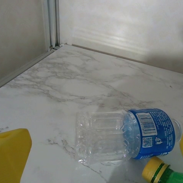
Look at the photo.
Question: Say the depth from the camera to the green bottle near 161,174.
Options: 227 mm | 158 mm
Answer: 158 mm

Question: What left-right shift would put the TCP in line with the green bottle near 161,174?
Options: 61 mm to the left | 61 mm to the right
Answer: 61 mm to the right

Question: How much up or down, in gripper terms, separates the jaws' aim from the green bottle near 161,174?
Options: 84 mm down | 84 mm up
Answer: 84 mm down

